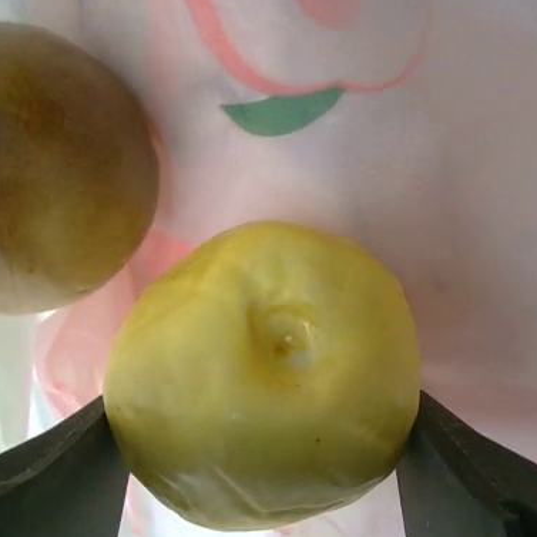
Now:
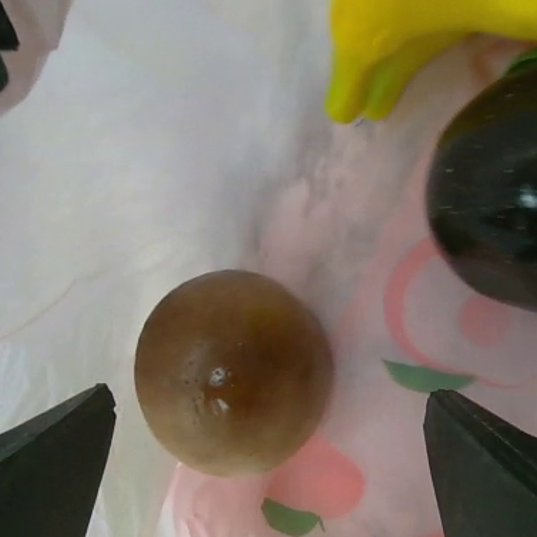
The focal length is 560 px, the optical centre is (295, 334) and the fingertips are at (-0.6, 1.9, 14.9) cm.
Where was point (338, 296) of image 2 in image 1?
[130, 23]
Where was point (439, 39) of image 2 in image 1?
out of view
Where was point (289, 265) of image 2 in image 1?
out of view
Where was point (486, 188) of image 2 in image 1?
out of view
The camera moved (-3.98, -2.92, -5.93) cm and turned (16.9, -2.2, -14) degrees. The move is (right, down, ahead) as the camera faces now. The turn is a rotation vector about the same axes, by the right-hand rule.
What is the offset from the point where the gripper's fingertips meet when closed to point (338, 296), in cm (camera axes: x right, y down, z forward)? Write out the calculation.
Same point in image 1: (130, 23)
Lens distortion: small
With the camera's turn undone = (130, 23) rotated by (-16.9, 2.2, 14) degrees = (222, 190)
Shift in x = 222 − 338 = -116 px
Pixels from centre = 222 − 295 = -73 px
Depth = (focal length × move right − pixels from centre × move ahead) ÷ shift = (560 × (-3.98) − (-73) × (-5.93)) ÷ (-116) = (-2228.8 − 432.89) ÷ (-116) = -2661.69 ÷ (-116) = 22.9 cm
Right of the camera = (x − centre x) × depth ÷ focal length = (338 − 295) × 22.9 ÷ 560 = 1.8 cm
Down from the camera = (y − centre y) × depth ÷ focal length = (296 − 334) × 22.9 ÷ 560 = -1.6 cm
Offset = (right, down, depth) − fingertips = (1.8, -1.6, 22.9) − (-0.6, 1.9, 14.9) = (2.4, -3.5, 8.0) cm
If I closed now, would that point be between the fingertips? no
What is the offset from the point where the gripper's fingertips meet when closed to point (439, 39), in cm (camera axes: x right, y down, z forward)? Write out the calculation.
Same point in image 1: out of view, so can't triangulate
Estimated depth ≈ 16.4 cm
Right of the camera ≈ 4.3 cm
Down from the camera ≈ -8.8 cm
Offset = (right, down, depth) − fingertips = (4.3, -8.8, 16.4) − (-0.6, 1.9, 14.9) = (4.9, -10.7, 1.5) cm
If I closed now, would that point be between the fingertips? no
